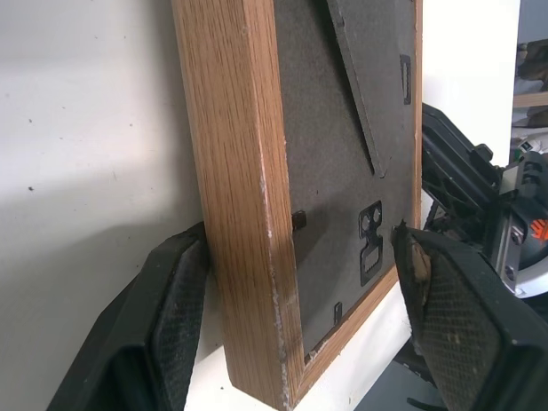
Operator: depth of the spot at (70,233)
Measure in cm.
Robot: 8.2
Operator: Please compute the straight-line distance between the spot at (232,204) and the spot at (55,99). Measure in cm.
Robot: 4.6
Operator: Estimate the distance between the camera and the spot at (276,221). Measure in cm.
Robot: 8.4
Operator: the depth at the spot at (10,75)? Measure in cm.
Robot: 7.1
